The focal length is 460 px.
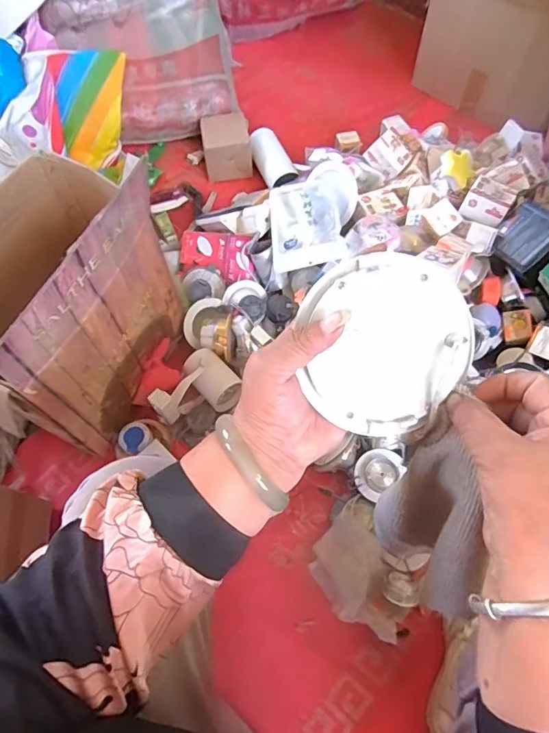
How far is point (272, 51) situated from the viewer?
1414 mm

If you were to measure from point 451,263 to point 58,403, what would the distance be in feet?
2.184

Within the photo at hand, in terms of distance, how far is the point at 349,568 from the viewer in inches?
28.51

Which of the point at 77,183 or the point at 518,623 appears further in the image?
the point at 77,183

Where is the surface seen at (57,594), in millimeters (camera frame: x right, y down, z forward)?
(-127, 134, 271)

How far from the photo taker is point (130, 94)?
1.085 metres

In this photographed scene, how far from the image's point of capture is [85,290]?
548 mm

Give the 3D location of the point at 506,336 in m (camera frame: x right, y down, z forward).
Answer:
(0.447, -0.057, 0.885)

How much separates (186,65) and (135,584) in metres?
1.184

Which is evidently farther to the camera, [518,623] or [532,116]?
[532,116]

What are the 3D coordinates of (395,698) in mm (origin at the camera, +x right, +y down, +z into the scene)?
(176, 483, 671)

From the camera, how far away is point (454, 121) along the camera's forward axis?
1.278 metres

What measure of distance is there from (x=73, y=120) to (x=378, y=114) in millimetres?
794

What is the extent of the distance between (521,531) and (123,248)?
1.777 feet

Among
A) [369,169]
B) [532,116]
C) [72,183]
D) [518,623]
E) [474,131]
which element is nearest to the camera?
[518,623]

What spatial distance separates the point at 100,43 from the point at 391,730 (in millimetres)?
1498

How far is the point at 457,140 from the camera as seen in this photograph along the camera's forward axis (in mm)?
1213

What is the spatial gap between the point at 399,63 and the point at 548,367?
41.09 inches

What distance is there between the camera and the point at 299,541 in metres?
0.783

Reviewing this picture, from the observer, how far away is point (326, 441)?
30.4 centimetres

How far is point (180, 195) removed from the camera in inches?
42.81

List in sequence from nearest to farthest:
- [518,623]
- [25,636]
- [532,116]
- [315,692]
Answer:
[518,623]
[25,636]
[315,692]
[532,116]

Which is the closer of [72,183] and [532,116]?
[72,183]
